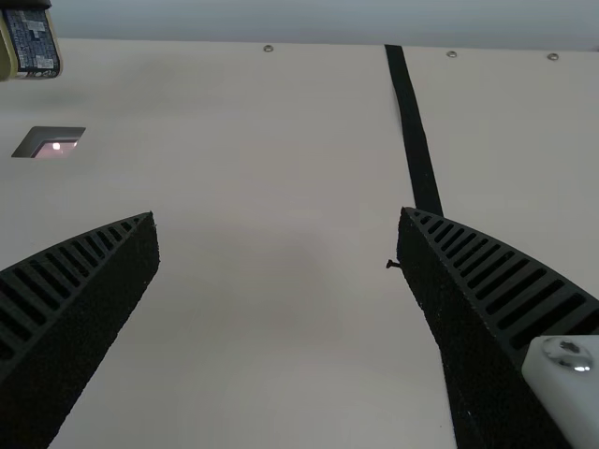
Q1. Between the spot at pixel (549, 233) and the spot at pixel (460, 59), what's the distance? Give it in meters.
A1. approximately 0.296 meters

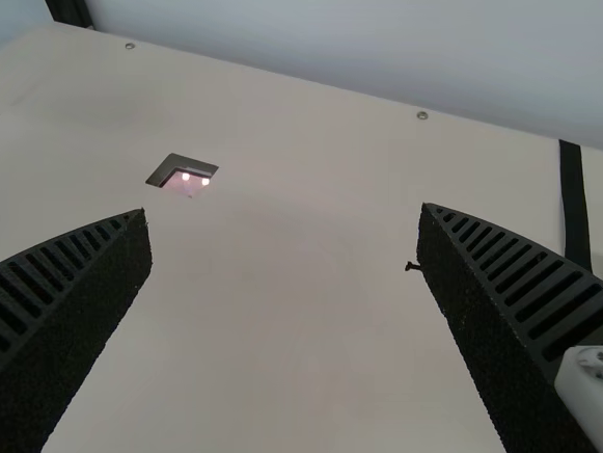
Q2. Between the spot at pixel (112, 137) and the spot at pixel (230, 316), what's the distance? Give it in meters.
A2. approximately 0.279 meters

